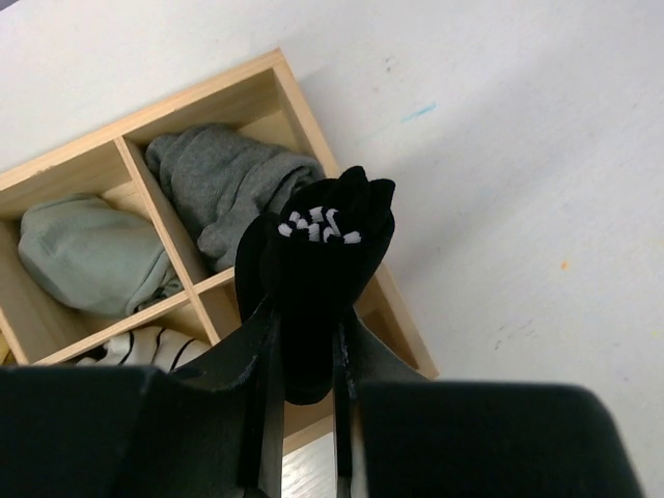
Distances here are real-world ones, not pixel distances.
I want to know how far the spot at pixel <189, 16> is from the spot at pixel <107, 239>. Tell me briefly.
~0.134 m
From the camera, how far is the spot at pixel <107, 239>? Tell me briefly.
Estimated at 0.188 m.
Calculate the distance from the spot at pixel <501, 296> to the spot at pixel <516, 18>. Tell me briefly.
About 0.162 m.
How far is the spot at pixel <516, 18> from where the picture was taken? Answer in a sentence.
That's 0.235 m.
